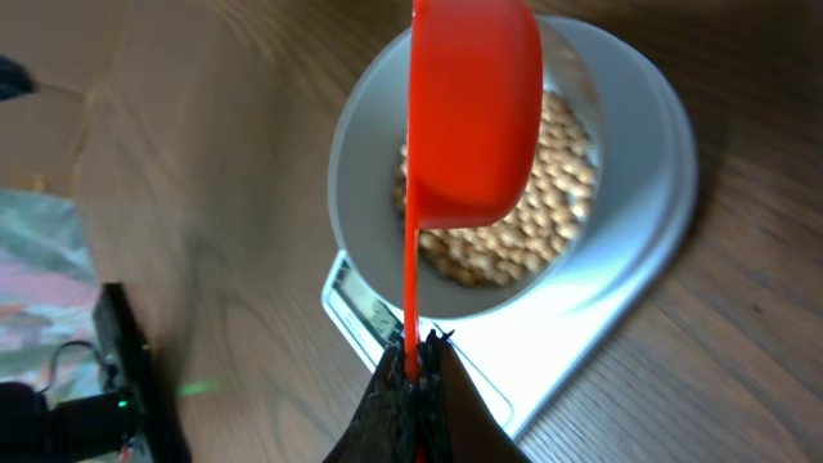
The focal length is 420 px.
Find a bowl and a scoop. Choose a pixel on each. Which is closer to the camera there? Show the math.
Bowl: at (369, 134), depth ~ 20.1 cm
Scoop: at (476, 72), depth ~ 8.7 cm
Comparison: 8.7 < 20.1
Answer: scoop
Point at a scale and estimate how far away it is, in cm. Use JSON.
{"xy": [547, 328], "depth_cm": 19.1}
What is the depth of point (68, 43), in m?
0.69
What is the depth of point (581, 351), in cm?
18.3
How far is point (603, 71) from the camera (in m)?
0.17
